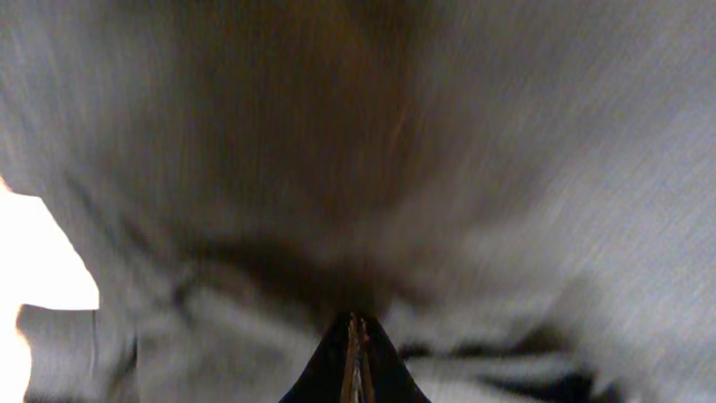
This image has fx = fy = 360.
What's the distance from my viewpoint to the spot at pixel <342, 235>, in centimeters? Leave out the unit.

9.2

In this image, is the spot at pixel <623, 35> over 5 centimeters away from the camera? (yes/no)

yes

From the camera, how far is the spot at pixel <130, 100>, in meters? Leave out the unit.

0.088

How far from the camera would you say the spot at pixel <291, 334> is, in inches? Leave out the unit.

4.1

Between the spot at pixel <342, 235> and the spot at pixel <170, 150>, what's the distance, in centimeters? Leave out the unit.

4.9

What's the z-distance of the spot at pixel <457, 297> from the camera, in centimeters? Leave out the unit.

9.6

